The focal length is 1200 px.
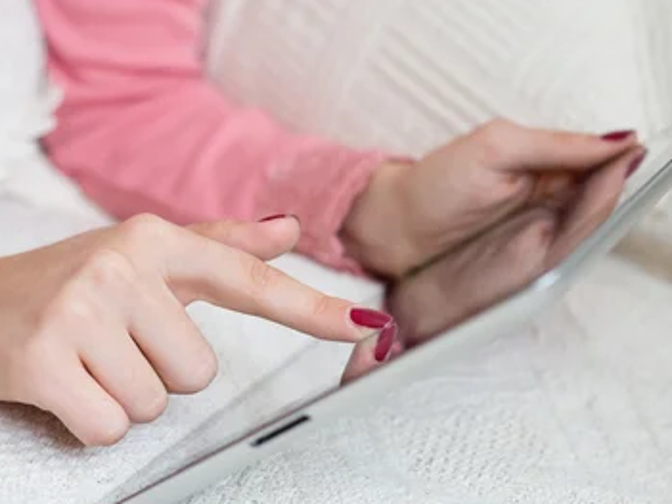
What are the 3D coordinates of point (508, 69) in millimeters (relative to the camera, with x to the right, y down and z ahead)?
(103, -109, 718)

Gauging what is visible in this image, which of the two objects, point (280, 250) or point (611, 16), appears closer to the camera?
point (280, 250)

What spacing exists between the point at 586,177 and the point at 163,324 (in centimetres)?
25

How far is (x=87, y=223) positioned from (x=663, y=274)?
0.35 m

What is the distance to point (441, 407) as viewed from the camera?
57 cm

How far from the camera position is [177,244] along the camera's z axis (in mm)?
485

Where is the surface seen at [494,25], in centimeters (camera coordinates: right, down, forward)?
(10, -14, 72)

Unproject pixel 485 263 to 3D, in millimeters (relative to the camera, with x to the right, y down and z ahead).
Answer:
(68, 5, 553)

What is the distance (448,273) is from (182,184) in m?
0.22

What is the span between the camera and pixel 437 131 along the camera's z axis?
735 millimetres

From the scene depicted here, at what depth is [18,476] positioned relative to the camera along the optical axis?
472mm

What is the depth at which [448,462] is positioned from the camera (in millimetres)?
529

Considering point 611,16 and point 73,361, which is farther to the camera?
point 611,16

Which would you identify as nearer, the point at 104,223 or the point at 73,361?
the point at 73,361

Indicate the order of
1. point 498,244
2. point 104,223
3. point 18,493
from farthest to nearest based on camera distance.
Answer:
point 104,223
point 498,244
point 18,493

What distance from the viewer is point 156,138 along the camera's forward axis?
75cm

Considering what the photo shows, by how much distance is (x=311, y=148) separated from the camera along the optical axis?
28.6 inches

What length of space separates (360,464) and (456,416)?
0.22 feet

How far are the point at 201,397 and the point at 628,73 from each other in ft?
1.14

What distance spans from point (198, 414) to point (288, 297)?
80 millimetres

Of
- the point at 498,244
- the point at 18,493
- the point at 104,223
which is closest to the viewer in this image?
the point at 18,493

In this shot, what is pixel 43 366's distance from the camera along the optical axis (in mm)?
469

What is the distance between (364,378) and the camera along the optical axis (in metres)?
0.40
